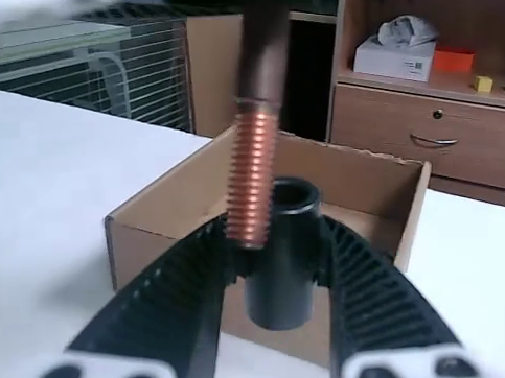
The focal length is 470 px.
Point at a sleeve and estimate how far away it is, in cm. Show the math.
Position in the image: (285, 281)
Opposite edges: (270, 330), (302, 179)
Apparent size = sqrt((302 - 270)**2 + (330 - 179)**2) = 154 px
Real size ~ 4.3 cm
Depth = focal length * real size / apparent size = 470 * 4.3 / 154 = 13.1 cm
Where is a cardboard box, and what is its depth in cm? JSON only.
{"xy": [152, 219], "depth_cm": 27.6}
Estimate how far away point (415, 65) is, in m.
1.119
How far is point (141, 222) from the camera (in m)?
0.267
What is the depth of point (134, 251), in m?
0.239
